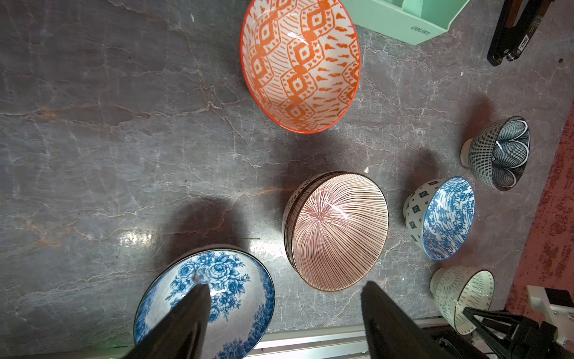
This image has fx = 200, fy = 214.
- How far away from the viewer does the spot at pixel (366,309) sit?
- About 8.9 centimeters
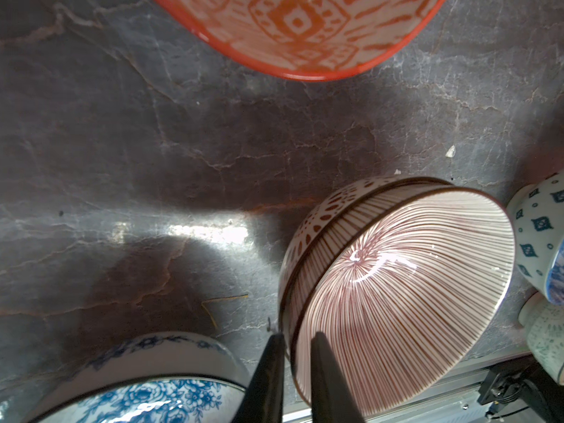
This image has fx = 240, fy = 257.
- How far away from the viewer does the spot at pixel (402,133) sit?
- About 15.1 centimeters
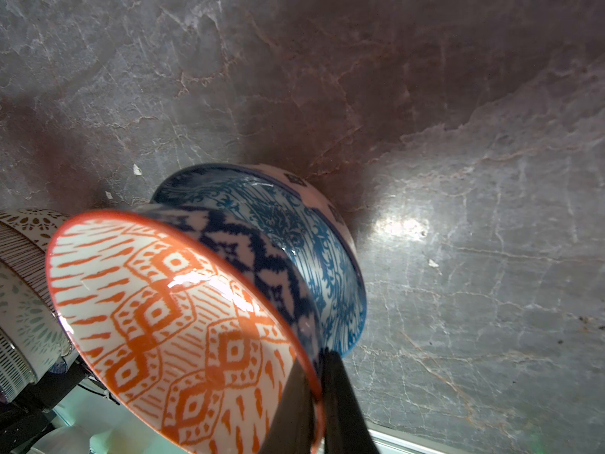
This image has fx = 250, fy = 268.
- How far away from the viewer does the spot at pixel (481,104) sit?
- About 10.9 centimeters
